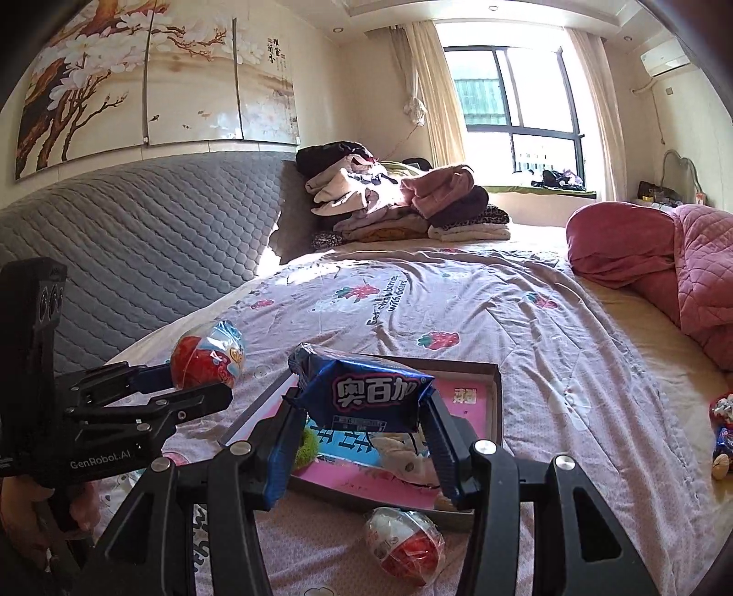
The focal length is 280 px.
Tell me how far into the scene the spot at pixel x=535, y=179 sits, measured from the camera. Answer in a sentence.
It's 228.7 centimetres away.
Tell me if the spot at pixel x=266, y=453 is nearer to the camera than 20 centimetres.
Yes.
The spot at pixel x=307, y=460 — depth? Tell me briefly.
Maybe 27.2 centimetres.
Distance from camera: which is greater, the spot at pixel x=560, y=351 or the spot at pixel x=448, y=271? Tell me briefly.
Farther: the spot at pixel x=448, y=271
Who is nearer to the camera, the spot at pixel x=570, y=401 or the spot at pixel x=386, y=240? Answer in a sentence.
The spot at pixel x=570, y=401 is closest.
Give me the direct distance from the spot at pixel x=535, y=179 to the spot at pixel x=448, y=271. Tell me briefly.
About 256.6 centimetres.
